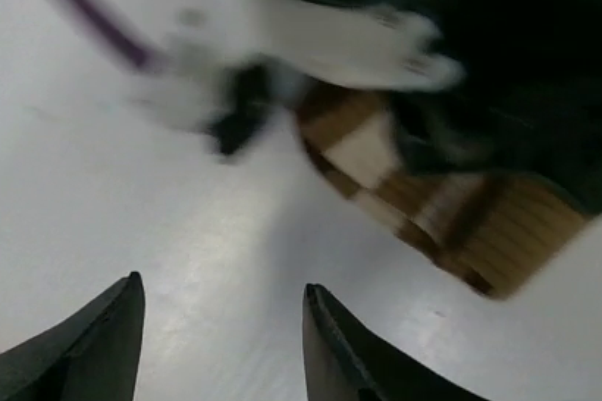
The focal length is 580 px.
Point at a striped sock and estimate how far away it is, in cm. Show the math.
Position in the image: (483, 238)
Edges: (304, 101), (549, 261)
Size in the image = √((549 − 304)² + (261 − 101)²) = 293 px
Physical size ≈ 12.3 cm
Depth = focal length × physical size ÷ size in the image = 580 × 12.3 ÷ 293 = 24.3 cm
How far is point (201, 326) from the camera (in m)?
0.28
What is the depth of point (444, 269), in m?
0.25
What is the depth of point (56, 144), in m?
0.29
